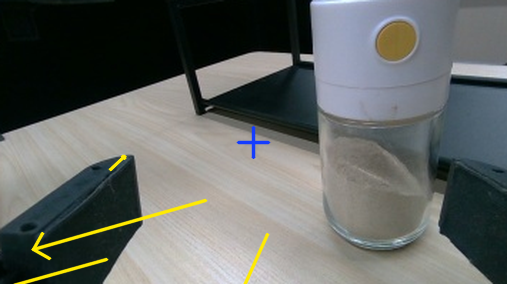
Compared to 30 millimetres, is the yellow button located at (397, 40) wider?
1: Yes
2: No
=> 2
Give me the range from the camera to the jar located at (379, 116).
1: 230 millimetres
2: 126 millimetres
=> 2
